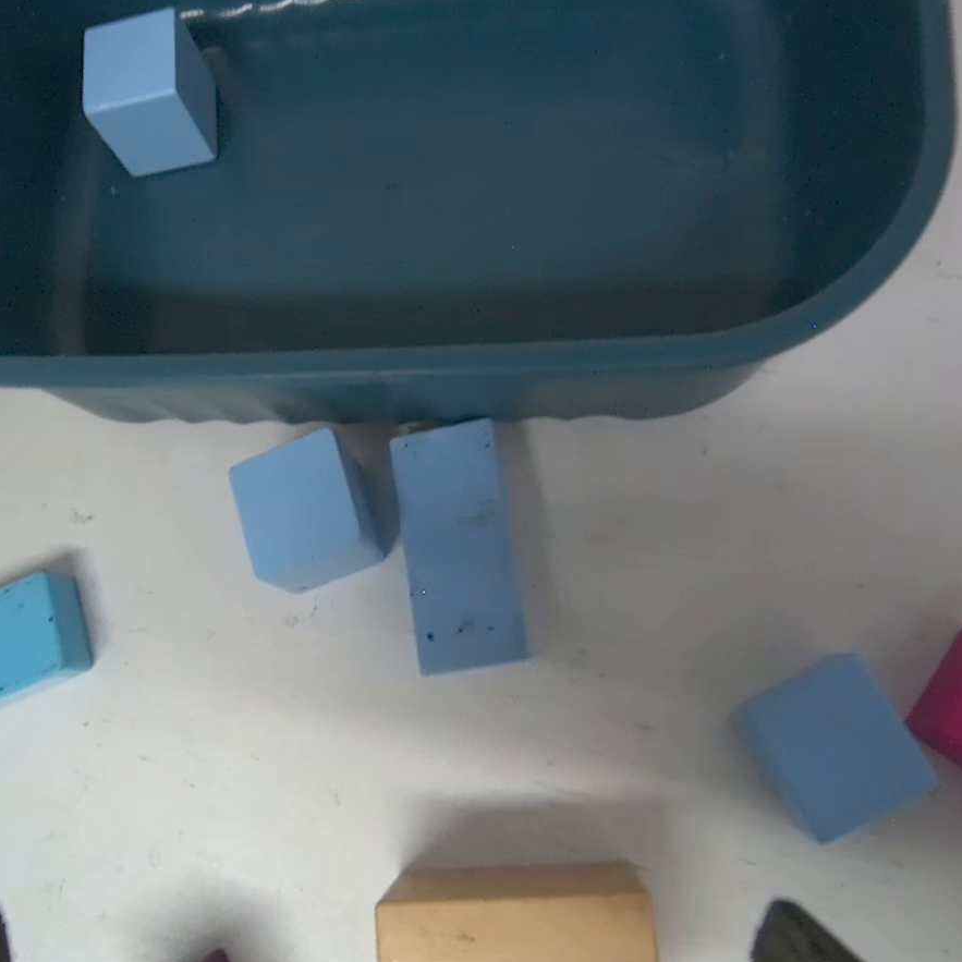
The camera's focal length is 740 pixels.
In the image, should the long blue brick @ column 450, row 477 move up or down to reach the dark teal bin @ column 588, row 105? up
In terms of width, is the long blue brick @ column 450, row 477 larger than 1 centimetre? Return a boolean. true
